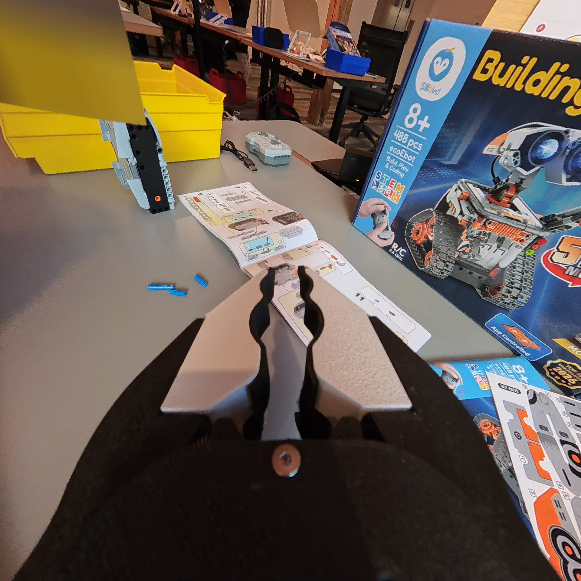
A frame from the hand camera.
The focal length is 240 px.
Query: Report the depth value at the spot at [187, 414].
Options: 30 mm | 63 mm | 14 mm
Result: 63 mm
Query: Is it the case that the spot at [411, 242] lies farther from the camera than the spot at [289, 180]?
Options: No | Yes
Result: No
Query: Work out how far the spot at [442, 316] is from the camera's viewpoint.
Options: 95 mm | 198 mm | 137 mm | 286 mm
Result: 286 mm
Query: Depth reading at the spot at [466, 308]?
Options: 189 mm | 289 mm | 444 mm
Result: 289 mm
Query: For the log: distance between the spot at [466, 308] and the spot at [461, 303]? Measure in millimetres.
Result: 8 mm
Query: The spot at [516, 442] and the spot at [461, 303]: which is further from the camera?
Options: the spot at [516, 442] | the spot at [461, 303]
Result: the spot at [461, 303]
